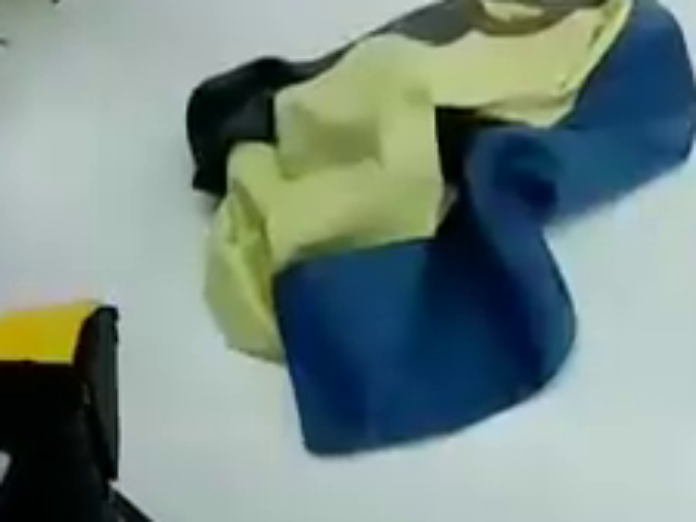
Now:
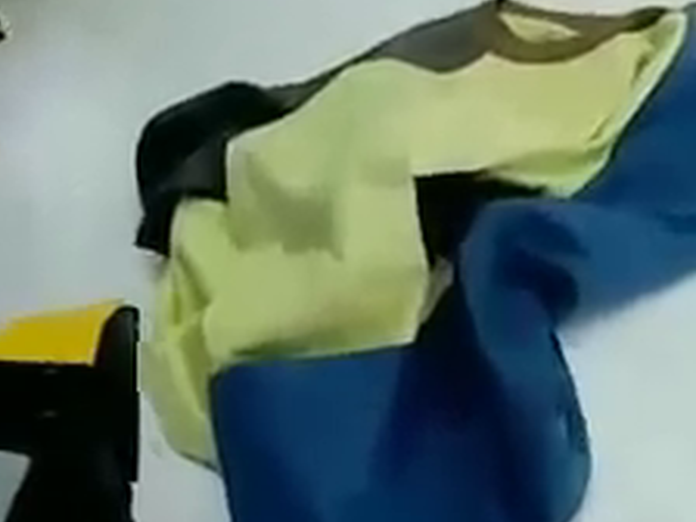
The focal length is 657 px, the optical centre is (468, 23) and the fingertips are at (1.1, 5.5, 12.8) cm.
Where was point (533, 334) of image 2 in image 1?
[526, 228]
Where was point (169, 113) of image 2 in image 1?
[211, 83]
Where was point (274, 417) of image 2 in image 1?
[326, 300]
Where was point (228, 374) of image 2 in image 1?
[287, 271]
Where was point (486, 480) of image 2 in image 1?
[496, 336]
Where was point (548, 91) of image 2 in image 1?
[523, 54]
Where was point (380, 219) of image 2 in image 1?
[410, 134]
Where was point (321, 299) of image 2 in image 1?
[364, 204]
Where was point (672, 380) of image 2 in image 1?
[636, 262]
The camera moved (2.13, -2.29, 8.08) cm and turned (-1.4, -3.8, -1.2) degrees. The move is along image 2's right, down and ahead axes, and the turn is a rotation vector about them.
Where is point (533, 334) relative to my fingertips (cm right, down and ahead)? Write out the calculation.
Same point in image 1: (526, 228)
Lens distortion: too large to triangulate
Depth by eye: about 21.2 cm
Right of the camera: about 2.3 cm
Down from the camera: about 11.0 cm
Offset = (right, down, depth) - fingertips = (2.3, 11.0, 21.2) - (1.1, 5.5, 12.8) = (1.2, 5.5, 8.4) cm
Would the fingertips close on that exact spot? no
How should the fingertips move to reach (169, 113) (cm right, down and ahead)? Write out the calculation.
Same point in image 1: (211, 83)
Lens distortion: too large to triangulate
Depth by eye: about 32.0 cm
Right of the camera: about -15.9 cm
Down from the camera: about 4.8 cm
Offset = (right, down, depth) - fingertips = (-15.9, 4.8, 32.0) - (1.1, 5.5, 12.8) = (-17.0, -0.7, 19.2) cm
Would the fingertips close on that exact spot? no
